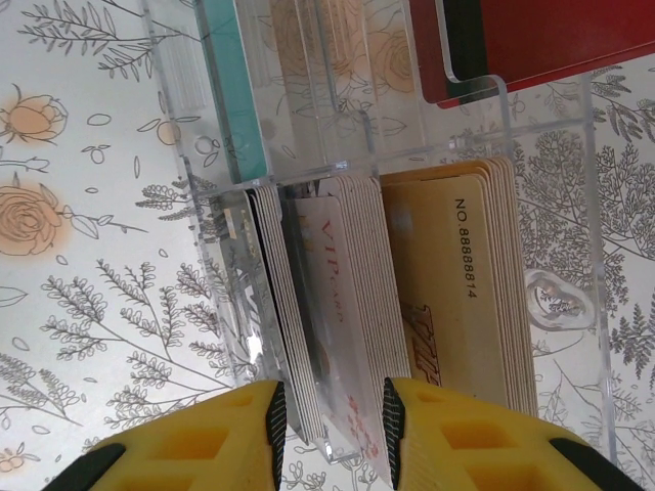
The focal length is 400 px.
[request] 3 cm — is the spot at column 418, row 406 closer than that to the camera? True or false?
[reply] false
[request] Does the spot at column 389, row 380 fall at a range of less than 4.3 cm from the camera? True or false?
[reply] false
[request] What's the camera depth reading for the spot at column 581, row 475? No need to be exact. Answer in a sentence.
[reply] The camera is separated from the spot at column 581, row 475 by 5 cm.
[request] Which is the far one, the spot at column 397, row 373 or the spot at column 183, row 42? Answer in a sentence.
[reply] Ranking the spot at column 397, row 373 and the spot at column 183, row 42 by depth, the farther comes out as the spot at column 183, row 42.
